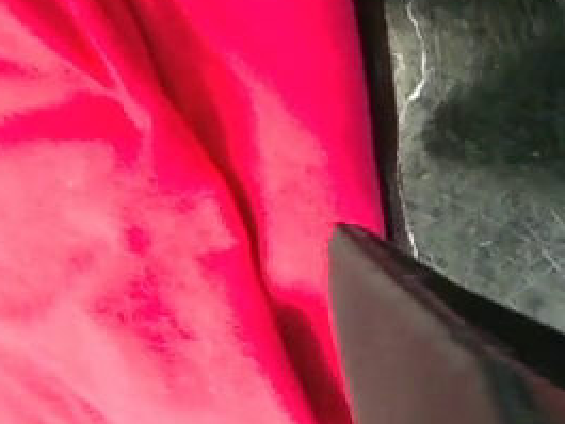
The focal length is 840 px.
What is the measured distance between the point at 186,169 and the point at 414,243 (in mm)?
48

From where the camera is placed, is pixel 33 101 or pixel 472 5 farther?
pixel 33 101

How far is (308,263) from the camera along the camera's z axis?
17.7 cm

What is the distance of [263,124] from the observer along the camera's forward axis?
0.16 meters

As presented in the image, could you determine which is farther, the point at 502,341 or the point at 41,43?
the point at 41,43

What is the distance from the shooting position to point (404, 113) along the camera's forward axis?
16.2 centimetres

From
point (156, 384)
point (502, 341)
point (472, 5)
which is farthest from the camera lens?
point (156, 384)

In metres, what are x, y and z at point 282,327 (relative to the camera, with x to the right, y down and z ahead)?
(-0.001, 0.025, 0.189)

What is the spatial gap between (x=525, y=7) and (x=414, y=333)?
0.06 metres

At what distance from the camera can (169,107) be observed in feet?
0.55

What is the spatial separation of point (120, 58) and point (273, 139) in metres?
0.03

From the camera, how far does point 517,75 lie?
14.8cm

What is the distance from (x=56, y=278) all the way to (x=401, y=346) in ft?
0.36

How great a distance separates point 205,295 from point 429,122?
0.06 m

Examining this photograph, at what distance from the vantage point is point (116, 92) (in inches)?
6.58

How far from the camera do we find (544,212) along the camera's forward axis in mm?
161

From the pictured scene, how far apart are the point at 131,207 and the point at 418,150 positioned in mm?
61

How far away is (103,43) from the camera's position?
158 mm

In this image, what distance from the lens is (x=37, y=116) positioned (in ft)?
0.59

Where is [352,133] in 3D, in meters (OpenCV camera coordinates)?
(0.012, -0.015, 0.158)

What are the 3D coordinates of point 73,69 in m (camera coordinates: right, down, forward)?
(-0.043, -0.029, 0.167)

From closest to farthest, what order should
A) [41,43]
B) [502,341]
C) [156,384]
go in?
[502,341] → [41,43] → [156,384]

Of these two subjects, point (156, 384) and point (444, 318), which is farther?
point (156, 384)
